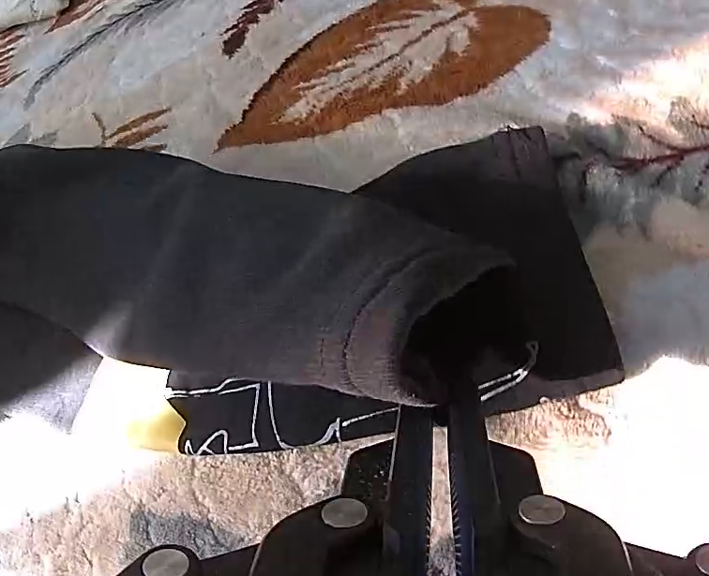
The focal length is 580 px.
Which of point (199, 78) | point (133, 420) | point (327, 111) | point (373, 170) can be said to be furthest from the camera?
point (199, 78)

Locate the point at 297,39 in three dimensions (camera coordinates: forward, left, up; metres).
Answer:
(0.311, 0.036, 0.142)

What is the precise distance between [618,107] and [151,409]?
22.0 centimetres

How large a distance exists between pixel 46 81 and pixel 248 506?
16.61 inches

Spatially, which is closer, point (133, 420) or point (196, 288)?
point (196, 288)

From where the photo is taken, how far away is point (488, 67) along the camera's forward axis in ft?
0.809

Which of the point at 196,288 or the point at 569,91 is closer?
the point at 196,288

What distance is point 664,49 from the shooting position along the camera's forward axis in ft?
0.702

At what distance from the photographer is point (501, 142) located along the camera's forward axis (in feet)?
0.636

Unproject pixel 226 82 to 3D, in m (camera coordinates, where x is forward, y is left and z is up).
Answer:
(0.314, 0.077, 0.117)

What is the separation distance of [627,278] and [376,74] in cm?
16.2

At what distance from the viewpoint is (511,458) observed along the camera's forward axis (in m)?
0.094

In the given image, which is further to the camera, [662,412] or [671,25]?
[671,25]

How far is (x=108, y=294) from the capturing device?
0.588 feet

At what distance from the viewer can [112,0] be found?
47.4 centimetres

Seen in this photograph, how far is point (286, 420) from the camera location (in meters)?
0.186

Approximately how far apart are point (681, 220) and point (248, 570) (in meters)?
0.170

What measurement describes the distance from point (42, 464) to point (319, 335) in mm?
169

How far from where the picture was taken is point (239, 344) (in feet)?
0.533

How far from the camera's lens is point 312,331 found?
152 millimetres

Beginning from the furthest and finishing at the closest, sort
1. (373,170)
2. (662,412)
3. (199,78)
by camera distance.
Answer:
(199,78) → (373,170) → (662,412)

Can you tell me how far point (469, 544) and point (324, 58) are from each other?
0.272 meters

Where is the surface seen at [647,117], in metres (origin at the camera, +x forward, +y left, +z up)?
(0.200, -0.115, 0.067)
